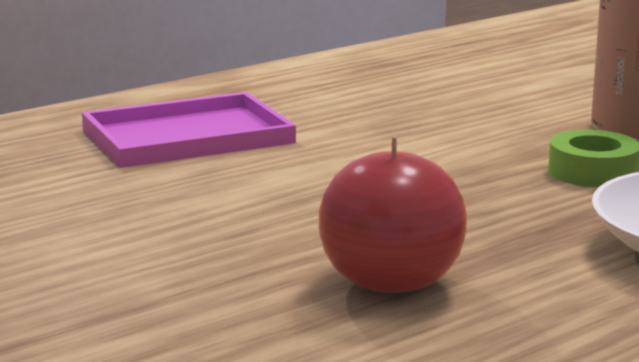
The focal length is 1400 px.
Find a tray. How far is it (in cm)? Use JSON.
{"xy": [187, 129], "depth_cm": 93.5}
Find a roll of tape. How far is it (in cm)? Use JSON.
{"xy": [592, 157], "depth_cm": 83.4}
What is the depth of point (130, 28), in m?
1.300
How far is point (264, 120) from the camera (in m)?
0.952
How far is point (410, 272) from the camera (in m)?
0.665
